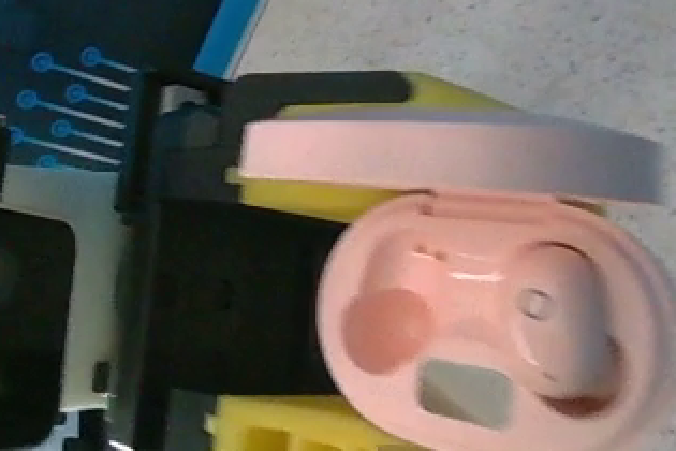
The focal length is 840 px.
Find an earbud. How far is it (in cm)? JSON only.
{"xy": [563, 342], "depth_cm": 11.4}
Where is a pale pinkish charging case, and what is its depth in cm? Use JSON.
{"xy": [419, 295], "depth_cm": 13.5}
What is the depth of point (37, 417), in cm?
14.4
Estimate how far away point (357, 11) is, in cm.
61.5
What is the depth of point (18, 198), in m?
0.174
